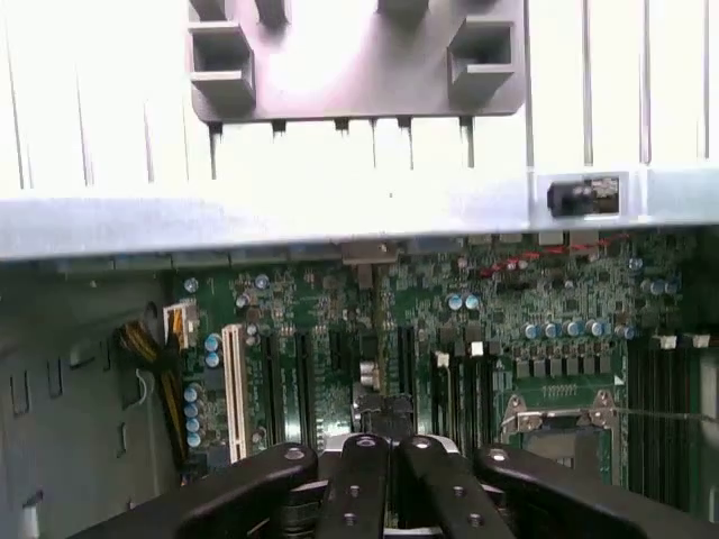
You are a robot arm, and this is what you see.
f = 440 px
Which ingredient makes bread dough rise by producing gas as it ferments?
Yeast
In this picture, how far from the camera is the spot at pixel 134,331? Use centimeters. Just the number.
19.9
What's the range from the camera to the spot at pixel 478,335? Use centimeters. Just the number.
26.7
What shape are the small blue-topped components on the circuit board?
Round, like little cylinders
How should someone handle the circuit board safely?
Hold it by its edges and ground yourself first to avoid static damage.
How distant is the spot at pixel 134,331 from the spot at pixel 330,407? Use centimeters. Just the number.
12.4
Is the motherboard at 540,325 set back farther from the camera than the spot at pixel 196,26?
Yep.
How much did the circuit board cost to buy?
Can't tell from the photo
